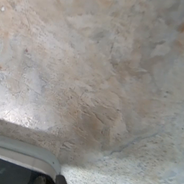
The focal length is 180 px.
Tell me how far into the scene the spot at column 156, row 26 sits, measured from the camera.
[A] 5.3 cm
[B] 3.0 cm
[C] 9.2 cm
C
Camera-to-spot at column 18, row 121 range?
[A] 29.1 cm
[B] 9.9 cm
[C] 49.9 cm
[D] 16.9 cm
B
Check whether the spot at column 125, row 34 lies at a greater depth than the spot at column 152, row 158.
[A] Yes
[B] No
B
Quick sanity check: the spot at column 33, row 80 more than 5.9 cm out from the camera?
[A] No
[B] Yes
B
Camera-to-spot at column 145, row 27 range?
[A] 5.0 cm
[B] 9.1 cm
B
